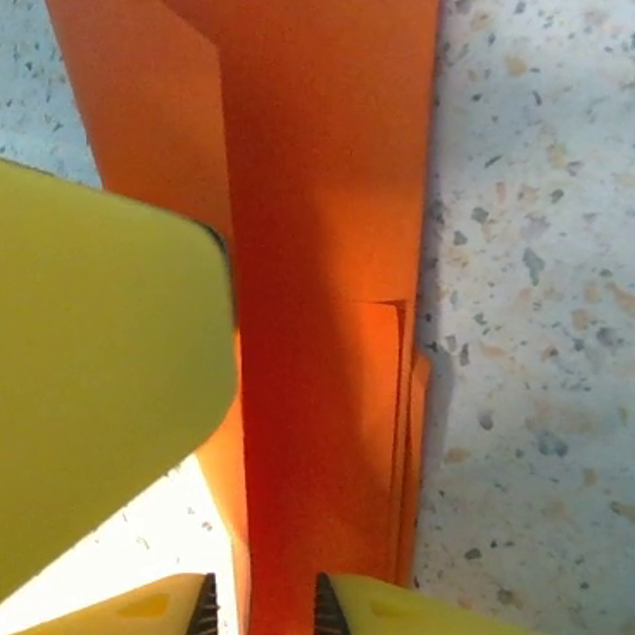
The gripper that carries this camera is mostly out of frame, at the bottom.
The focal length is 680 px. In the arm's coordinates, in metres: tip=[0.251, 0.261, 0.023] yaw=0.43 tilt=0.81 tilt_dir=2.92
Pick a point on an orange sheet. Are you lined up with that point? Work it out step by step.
Orange sheet: at (306, 194)
Going straight down, the gripper lands at: (324, 580)
Offset right in the image ≈ -0.001 m
Offset up in the image ≈ 0.059 m
Image right, in the arm's axes = (cos(yaw), sin(yaw)) = (cos(0.43), sin(0.43)) = (0.909, 0.417)
Image up, in the arm's axes = (-sin(yaw), cos(yaw)) = (-0.417, 0.909)
Move = offset right * image right + offset up * image up = -0.001 * (0.909, 0.417) + 0.059 * (-0.417, 0.909) = (-0.026, 0.053) m
Target = tip + move = (0.251, 0.261) + (-0.026, 0.053) = (0.225, 0.314) m
Length of the move = sqrt((-0.026)^2 + 0.053^2) = 0.059 m
Lined up (within 0.02 m)? 0.059 >= 0.02, so no
